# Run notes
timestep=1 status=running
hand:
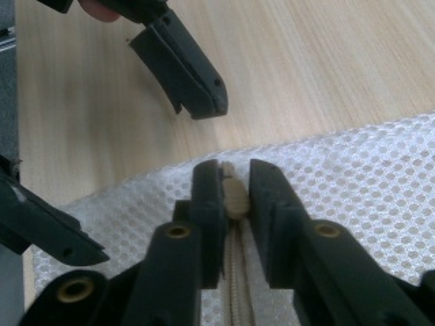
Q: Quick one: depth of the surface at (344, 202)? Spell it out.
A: eleven centimetres
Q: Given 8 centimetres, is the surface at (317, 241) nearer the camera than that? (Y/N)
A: Y
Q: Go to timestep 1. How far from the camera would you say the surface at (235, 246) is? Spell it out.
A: nine centimetres
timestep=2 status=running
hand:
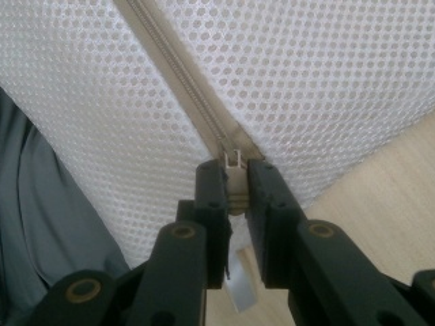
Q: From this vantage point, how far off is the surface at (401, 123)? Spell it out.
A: fourteen centimetres
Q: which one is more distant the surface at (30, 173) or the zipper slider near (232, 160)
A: the surface at (30, 173)
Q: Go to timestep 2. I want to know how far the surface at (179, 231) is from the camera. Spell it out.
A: seven centimetres
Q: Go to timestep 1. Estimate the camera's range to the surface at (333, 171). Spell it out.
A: twelve centimetres
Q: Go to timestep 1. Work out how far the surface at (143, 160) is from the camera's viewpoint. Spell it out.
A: thirteen centimetres
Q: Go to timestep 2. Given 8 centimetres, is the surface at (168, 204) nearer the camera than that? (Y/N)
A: N
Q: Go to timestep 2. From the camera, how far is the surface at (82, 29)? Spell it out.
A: twelve centimetres
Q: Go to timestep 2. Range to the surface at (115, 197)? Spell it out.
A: fourteen centimetres
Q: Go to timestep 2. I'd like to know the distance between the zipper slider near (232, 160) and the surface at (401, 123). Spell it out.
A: nine centimetres
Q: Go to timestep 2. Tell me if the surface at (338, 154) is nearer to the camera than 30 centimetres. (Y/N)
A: Y
